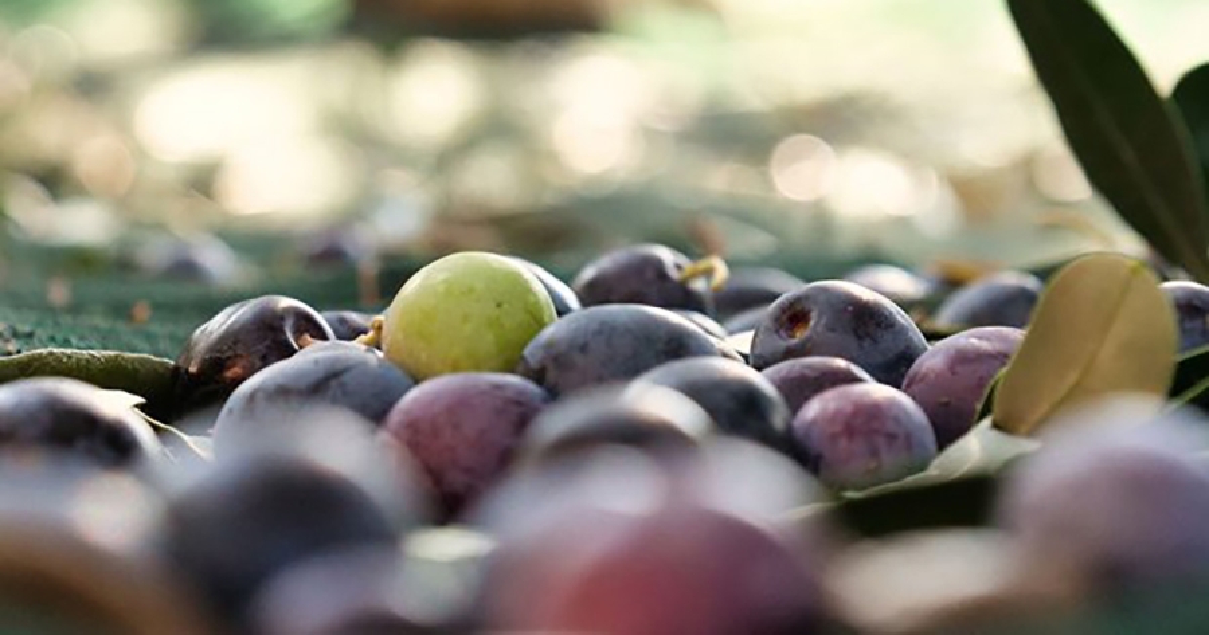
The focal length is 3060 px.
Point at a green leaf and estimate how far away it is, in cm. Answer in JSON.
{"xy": [961, 461], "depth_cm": 33.3}
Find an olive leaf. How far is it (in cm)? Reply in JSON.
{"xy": [934, 489], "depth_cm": 30.2}
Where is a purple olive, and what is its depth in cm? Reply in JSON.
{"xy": [840, 330], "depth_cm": 39.6}
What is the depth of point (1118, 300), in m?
0.354
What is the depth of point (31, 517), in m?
0.268
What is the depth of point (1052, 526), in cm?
27.4
